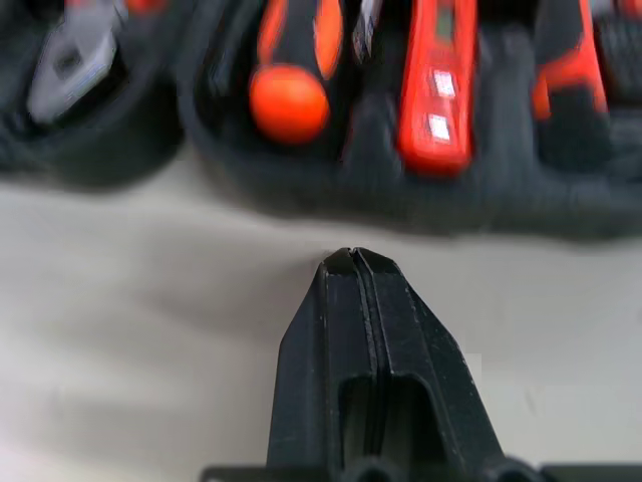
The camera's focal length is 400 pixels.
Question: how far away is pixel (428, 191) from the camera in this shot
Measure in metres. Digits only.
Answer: 0.087

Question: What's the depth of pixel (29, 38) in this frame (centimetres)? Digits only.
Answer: 12.0

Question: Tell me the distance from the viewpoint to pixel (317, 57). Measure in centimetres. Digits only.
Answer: 9.8

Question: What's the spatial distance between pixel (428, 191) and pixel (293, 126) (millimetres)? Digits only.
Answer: 37

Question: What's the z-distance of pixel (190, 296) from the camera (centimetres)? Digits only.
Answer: 10.3

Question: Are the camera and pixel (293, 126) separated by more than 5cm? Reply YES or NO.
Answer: YES

